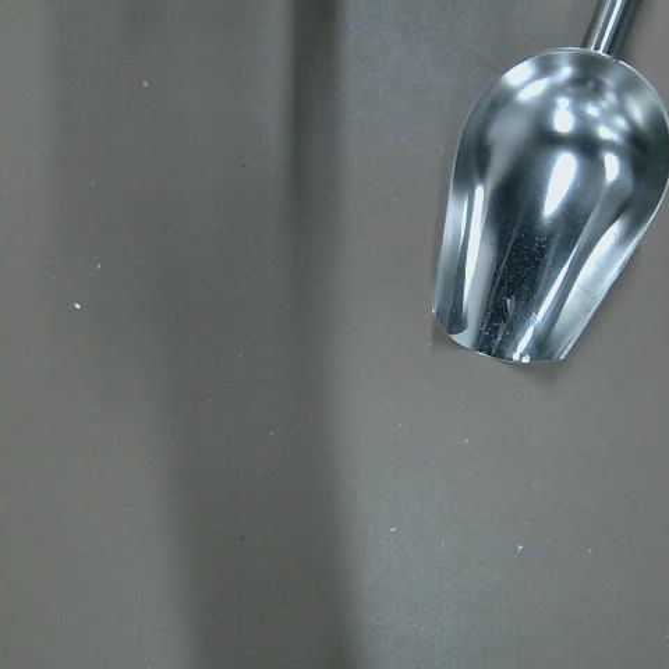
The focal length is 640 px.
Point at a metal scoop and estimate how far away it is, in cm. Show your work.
Pixel: (562, 170)
Edges: (458, 148), (658, 205)
Apparent size = sqrt((658 - 458)^2 + (205 - 148)^2) = 208 px
Actual size: about 9.9 cm
Distance from the camera = focal length * actual size / apparent size = 640 * 9.9 / 208 = 30.5 cm
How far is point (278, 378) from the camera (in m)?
0.33
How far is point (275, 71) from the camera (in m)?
0.33
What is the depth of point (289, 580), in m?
0.34
